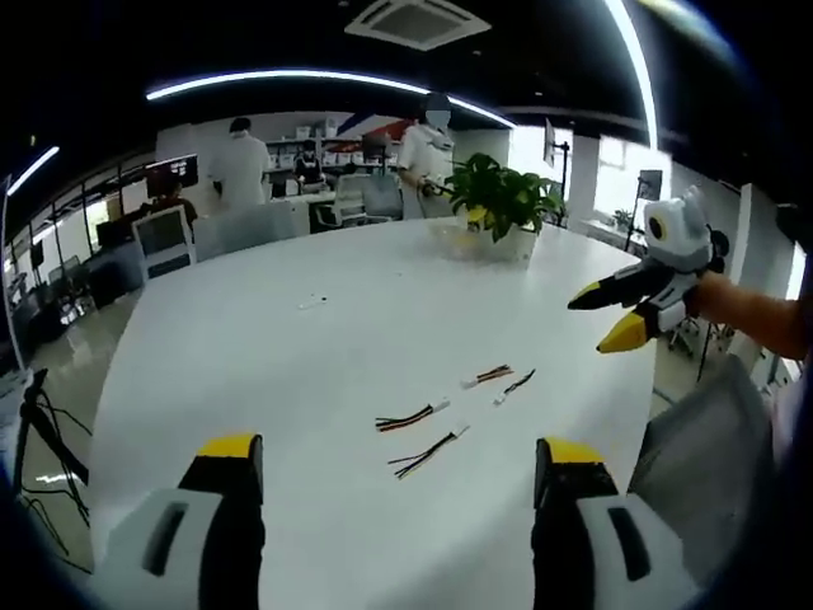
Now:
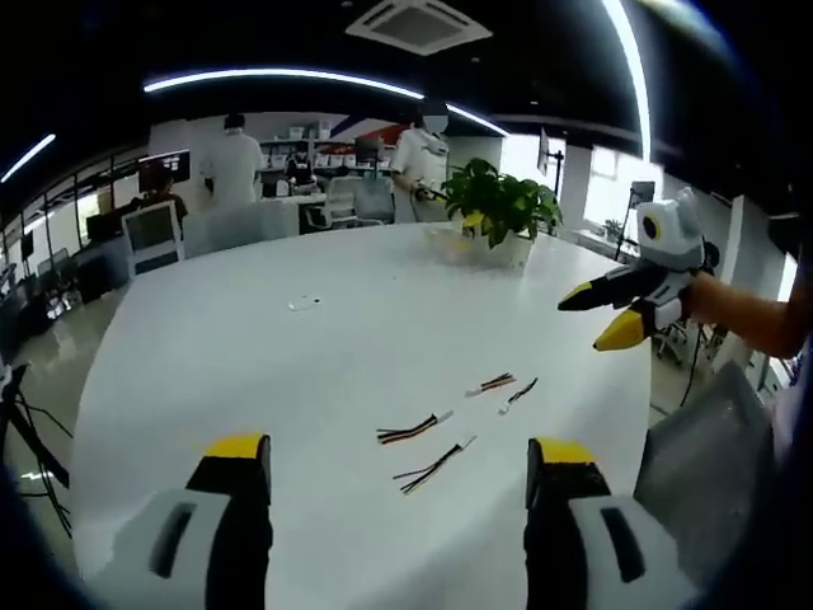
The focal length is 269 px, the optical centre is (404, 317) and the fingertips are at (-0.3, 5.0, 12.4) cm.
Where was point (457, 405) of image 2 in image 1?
[454, 396]
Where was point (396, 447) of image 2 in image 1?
[392, 435]
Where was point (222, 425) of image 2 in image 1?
[230, 420]
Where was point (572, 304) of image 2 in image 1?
[581, 303]
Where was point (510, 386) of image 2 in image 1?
[506, 378]
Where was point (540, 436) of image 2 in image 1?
[548, 436]
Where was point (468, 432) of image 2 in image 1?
[462, 421]
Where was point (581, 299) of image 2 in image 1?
[589, 298]
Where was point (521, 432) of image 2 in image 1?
[517, 423]
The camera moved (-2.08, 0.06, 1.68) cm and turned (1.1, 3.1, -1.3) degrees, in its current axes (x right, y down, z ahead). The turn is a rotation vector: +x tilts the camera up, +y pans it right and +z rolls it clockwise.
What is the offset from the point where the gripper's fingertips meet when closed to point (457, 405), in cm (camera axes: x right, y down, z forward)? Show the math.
In image 1: (454, 396)
Lens distortion: small
Without the rotation = (454, 396) rotated by (-1.1, -3.1, 1.3) degrees = (437, 402)
Parallax in x = 437 − 457 = -20 px
Pixels from centre = 437 − 404 = 33 px
Depth = (focal length × move right − pixels from centre × move ahead) ÷ parallax = (269 × (-2.08) − 33 × 1.68) ÷ (-20) = (-559.52 − 55.44) ÷ (-20) = -614.96 ÷ (-20) = 30.7 cm
Right of the camera ≈ 6.5 cm
Down from the camera ≈ 10.7 cm
From the fingertips = (right, down, depth) − fingertips = (6.5, 10.7, 30.7) − (-0.3, 5.0, 12.4) = (6.8, 5.7, 18.3) cm
Would closing now pinch that exact spot? no
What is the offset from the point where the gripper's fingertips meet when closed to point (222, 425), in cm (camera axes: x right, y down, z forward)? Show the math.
In image 1: (230, 420)
Lens distortion: too large to triangulate
Depth ≈ 23.2 cm
Right of the camera ≈ -20.3 cm
Down from the camera ≈ 12.1 cm
From the fingertips = (right, down, depth) − fingertips = (-20.3, 12.1, 23.2) − (-0.3, 5.0, 12.4) = (-20.0, 7.1, 10.8) cm
Would closing now pinch that exact spot? no
